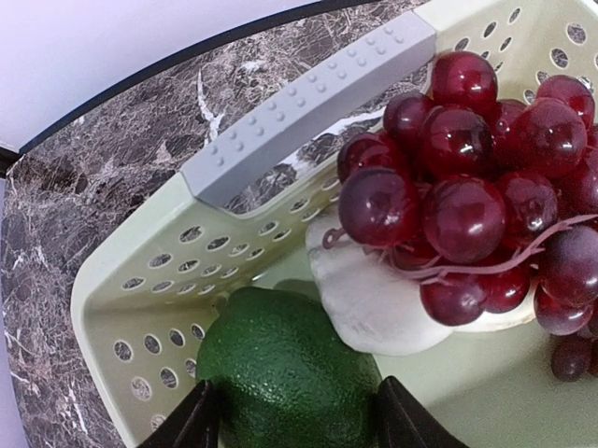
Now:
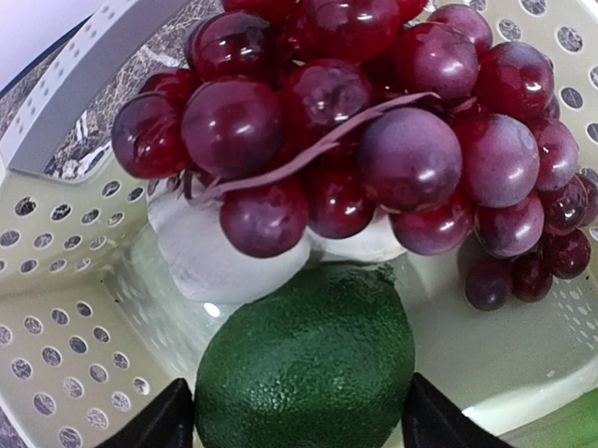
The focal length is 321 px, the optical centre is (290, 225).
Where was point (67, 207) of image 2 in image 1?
[225, 239]
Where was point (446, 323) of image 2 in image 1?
[530, 385]
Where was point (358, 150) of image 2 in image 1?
[545, 253]
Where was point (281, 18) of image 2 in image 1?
[489, 119]
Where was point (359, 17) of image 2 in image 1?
[563, 144]
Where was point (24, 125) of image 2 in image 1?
[226, 158]
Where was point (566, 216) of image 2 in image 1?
out of view
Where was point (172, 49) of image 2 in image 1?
hidden
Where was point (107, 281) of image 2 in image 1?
[219, 306]
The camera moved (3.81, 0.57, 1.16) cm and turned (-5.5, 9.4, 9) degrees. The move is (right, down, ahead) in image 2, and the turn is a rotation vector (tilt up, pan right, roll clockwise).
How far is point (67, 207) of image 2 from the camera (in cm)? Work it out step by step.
Same point in image 1: (225, 239)
Lens distortion: too large to triangulate
Estimated depth ≈ 9.3 cm
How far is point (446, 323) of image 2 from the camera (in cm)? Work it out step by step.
Same point in image 1: (530, 385)
Lens distortion: too large to triangulate
Estimated depth ≈ 12.3 cm
